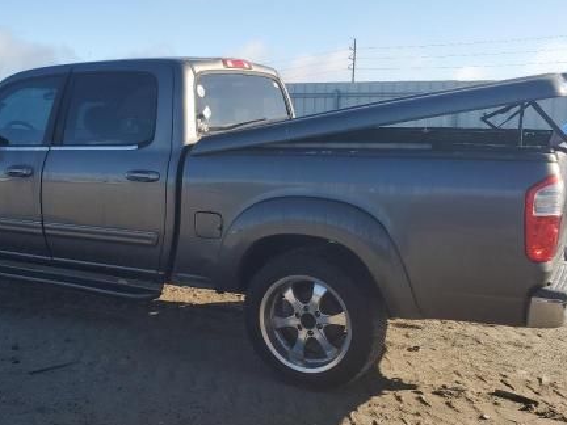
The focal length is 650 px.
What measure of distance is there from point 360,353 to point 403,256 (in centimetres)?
63

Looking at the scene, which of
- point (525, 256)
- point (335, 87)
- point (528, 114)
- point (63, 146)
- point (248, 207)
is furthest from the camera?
point (335, 87)

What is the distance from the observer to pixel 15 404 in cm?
364

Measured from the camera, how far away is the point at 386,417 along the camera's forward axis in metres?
3.67

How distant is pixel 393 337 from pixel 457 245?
5.60ft

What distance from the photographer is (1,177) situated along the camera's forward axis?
489cm

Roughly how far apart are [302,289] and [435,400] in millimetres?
1021

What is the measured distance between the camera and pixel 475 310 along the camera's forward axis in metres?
3.54

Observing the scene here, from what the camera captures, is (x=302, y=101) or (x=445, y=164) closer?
(x=445, y=164)

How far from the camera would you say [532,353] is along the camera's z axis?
15.7 ft

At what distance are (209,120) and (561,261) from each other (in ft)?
8.04

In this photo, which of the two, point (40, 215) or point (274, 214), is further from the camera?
point (40, 215)

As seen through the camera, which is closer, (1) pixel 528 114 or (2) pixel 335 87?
(1) pixel 528 114

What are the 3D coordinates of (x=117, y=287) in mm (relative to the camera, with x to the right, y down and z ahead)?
(-1147, 521, 4420)

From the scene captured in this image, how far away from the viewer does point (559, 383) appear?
4232 mm

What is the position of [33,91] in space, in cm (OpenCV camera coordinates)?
(-196, -95, 501)

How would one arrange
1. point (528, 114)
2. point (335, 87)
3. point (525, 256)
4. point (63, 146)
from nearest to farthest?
point (525, 256) < point (63, 146) < point (528, 114) < point (335, 87)

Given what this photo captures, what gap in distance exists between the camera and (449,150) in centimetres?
357

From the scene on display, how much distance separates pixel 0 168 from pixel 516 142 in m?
3.79

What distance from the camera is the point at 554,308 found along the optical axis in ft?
11.1

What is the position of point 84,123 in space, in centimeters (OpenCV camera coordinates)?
(-146, -65, 470)

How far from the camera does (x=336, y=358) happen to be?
3.83 metres

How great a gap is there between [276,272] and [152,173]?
108 cm
